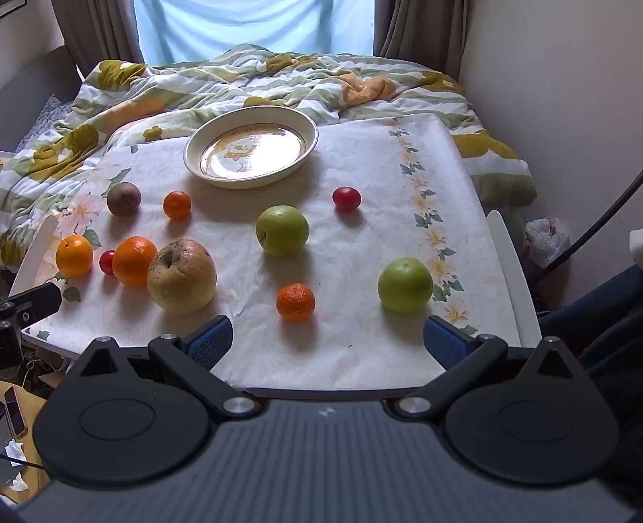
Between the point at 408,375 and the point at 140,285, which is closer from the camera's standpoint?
the point at 408,375

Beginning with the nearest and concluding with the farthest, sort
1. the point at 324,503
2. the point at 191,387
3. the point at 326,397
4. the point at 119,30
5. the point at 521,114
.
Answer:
the point at 324,503 → the point at 191,387 → the point at 326,397 → the point at 521,114 → the point at 119,30

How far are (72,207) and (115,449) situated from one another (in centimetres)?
52.1

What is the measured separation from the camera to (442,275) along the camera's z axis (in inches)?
12.07

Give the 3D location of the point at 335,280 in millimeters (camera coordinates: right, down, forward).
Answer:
(10, 34, 305)

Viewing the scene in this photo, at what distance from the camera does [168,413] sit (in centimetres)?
4.8

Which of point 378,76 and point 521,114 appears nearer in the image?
point 521,114

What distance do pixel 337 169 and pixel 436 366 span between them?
284 mm

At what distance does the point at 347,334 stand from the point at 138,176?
402 mm

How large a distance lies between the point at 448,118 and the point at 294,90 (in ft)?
1.704

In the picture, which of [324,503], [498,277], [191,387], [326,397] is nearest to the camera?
[324,503]

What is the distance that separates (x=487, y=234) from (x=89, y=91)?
4.678ft

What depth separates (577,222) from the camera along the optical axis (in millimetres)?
598

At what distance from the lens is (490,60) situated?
2.938 ft

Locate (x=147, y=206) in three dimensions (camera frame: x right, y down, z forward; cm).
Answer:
(-25.1, -5.7, 36.8)

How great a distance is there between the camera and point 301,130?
0.441m

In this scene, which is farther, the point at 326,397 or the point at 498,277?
the point at 498,277

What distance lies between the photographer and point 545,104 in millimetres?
657

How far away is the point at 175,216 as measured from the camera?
34.1 centimetres

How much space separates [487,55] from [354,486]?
1365 millimetres

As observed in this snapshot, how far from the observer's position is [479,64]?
989 millimetres

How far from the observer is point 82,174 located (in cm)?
72.4

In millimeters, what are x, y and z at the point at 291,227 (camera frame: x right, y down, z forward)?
(-33, -19, 293)
